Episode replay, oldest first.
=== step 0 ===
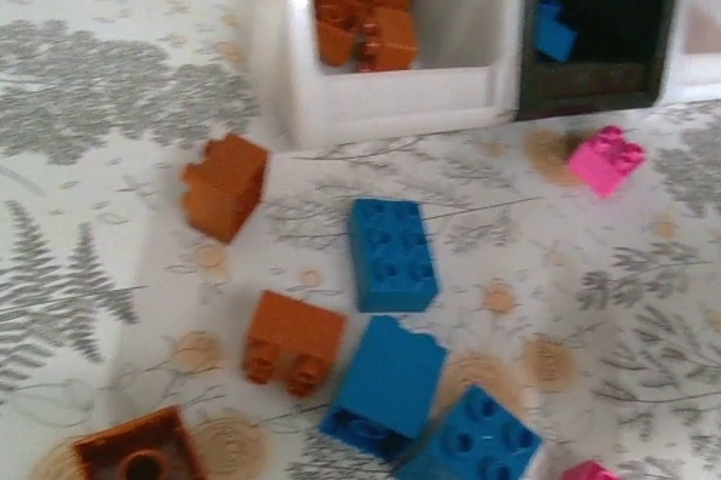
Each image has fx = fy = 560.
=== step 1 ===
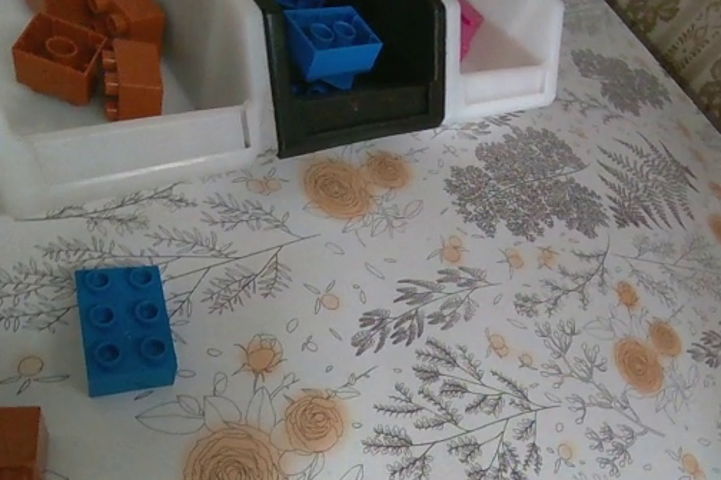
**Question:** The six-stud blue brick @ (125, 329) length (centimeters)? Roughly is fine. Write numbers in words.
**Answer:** five centimetres

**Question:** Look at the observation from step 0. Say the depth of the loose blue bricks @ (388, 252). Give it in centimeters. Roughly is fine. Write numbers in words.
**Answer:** twenty-four centimetres

